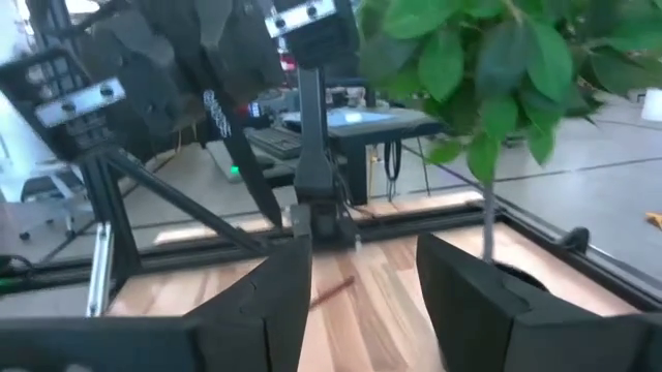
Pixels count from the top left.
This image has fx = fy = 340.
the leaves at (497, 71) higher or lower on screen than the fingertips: higher
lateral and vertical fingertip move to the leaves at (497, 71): 3.3 in right and 2.0 in up
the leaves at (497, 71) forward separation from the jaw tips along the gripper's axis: 4.1 in
